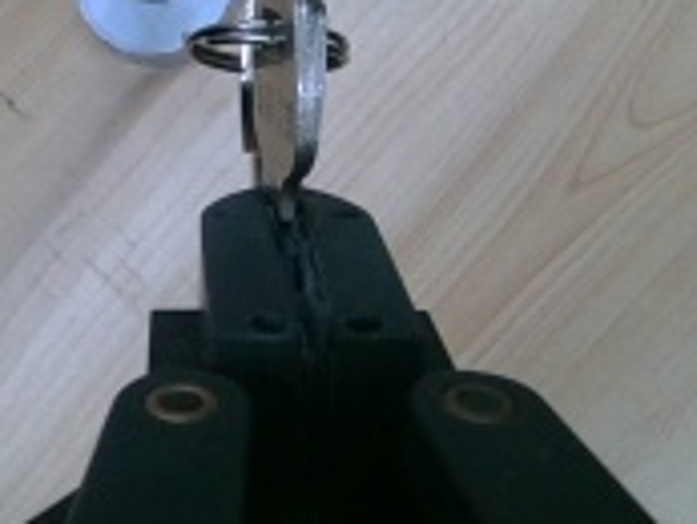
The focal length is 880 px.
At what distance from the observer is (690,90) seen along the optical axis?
0.313m

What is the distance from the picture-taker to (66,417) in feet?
1.006

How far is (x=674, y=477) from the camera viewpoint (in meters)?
0.312

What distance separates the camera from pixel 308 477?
0.083m

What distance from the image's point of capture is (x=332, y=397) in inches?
3.18

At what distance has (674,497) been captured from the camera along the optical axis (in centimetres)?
31.2

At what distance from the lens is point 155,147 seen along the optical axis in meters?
0.308

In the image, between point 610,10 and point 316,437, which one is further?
point 610,10

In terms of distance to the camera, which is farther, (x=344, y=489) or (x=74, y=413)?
(x=74, y=413)

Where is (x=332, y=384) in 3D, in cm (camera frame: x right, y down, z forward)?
(-0.2, 1.1, 8.1)

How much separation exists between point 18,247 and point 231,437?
26.3 centimetres

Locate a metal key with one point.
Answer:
(292, 102)

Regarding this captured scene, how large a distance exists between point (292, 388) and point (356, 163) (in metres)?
0.233

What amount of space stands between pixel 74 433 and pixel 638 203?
0.210 m

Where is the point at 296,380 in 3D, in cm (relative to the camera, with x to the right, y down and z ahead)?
(-0.5, 1.1, 8.1)

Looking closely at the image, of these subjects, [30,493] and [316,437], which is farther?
[30,493]

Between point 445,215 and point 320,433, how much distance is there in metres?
0.233

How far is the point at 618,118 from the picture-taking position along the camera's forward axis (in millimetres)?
312
